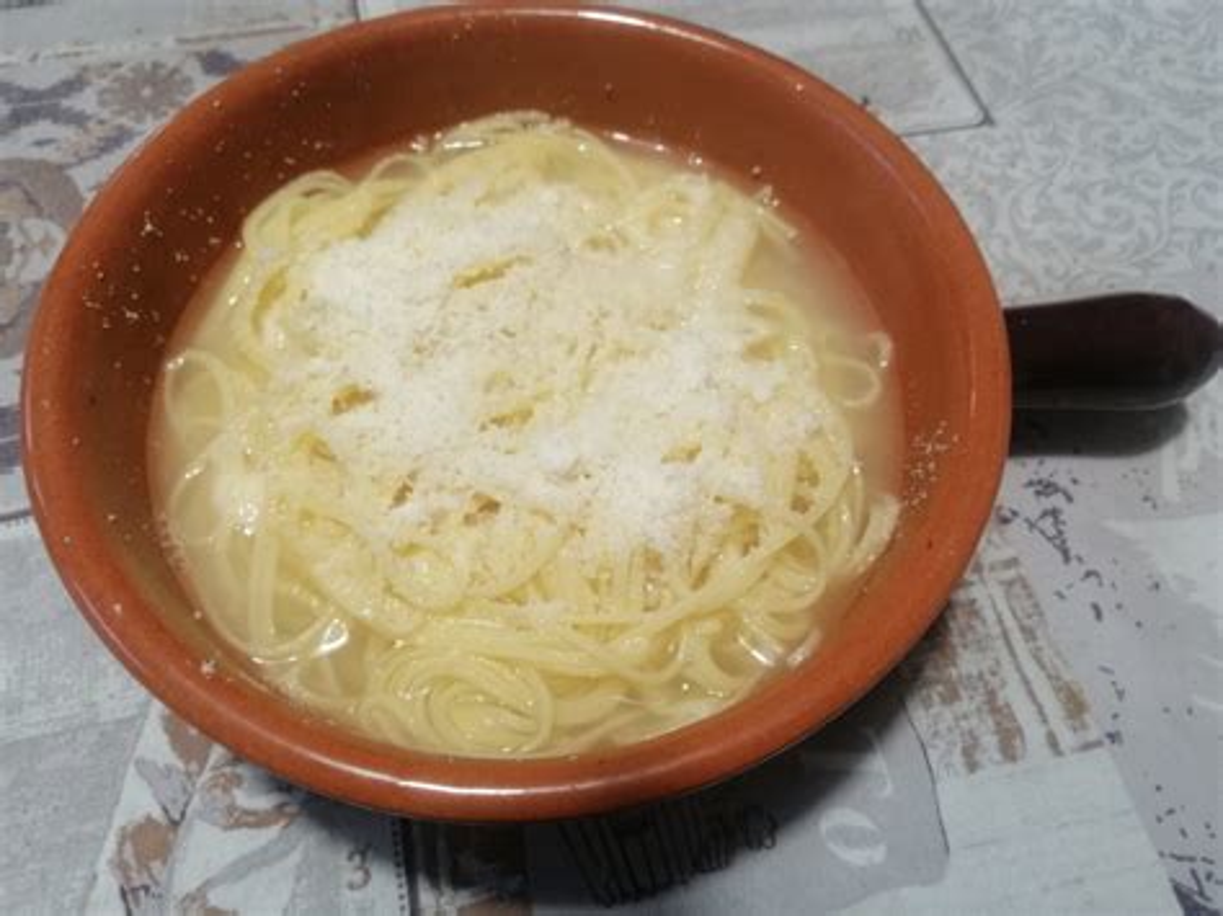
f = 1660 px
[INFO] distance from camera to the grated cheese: 33.6 cm.
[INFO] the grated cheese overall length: 11.0 cm.
